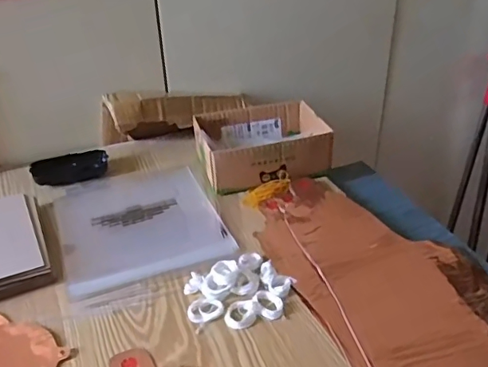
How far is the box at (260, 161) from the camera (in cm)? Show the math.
Edges: (197, 155), (333, 134)
Actual size ≈ 20.7 cm
Apparent size = sqrt((333 - 197)^2 + (155 - 134)^2) = 138 px
Focal length ≈ 520 px
Distance from the camera = focal length * actual size / apparent size = 520 * 20.7 / 138 = 78.0 cm
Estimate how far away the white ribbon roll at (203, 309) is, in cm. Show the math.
Edges: (187, 310), (224, 310)
Actual size ≈ 3.9 cm
Apparent size = 224 - 187 = 37 px
Distance from the camera = focal length * actual size / apparent size = 520 * 3.9 / 37 = 54.8 cm
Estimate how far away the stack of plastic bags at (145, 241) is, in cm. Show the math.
Edges: (67, 293), (237, 242)
Actual size ≈ 23.6 cm
Apparent size = sqrt((237 - 67)^2 + (293 - 242)^2) = 177 px
Distance from the camera = focal length * actual size / apparent size = 520 * 23.6 / 177 = 69.3 cm
